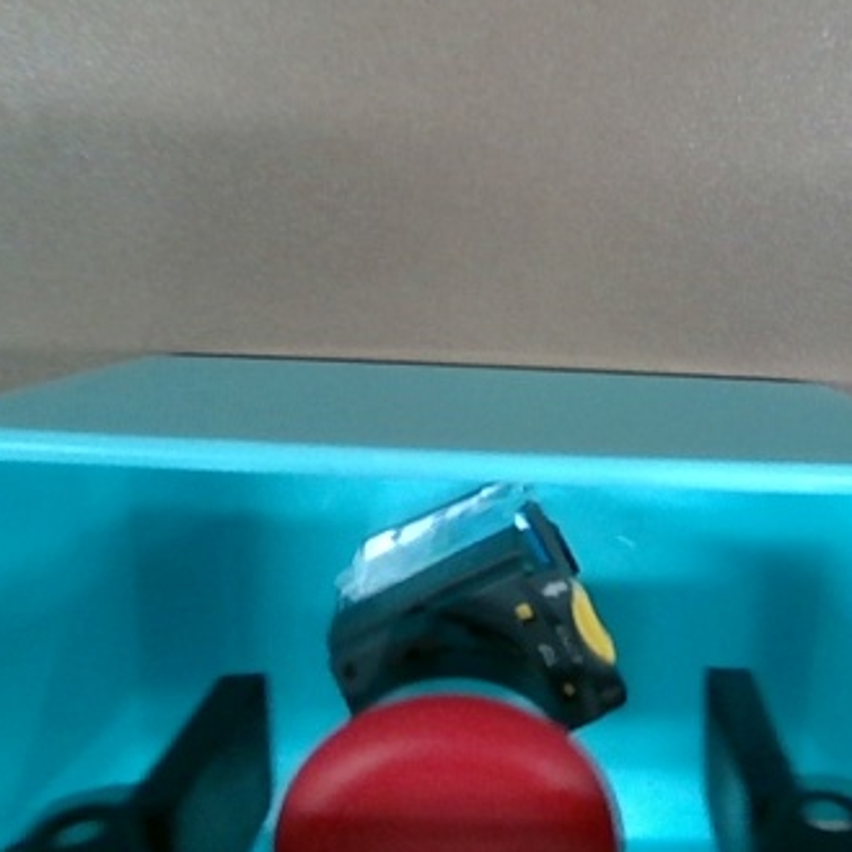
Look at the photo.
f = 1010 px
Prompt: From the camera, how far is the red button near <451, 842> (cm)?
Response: about 10.4 cm

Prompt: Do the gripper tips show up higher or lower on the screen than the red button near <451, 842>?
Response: higher

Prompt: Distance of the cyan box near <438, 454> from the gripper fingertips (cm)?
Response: about 7.3 cm

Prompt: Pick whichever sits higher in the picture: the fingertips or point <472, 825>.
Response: the fingertips

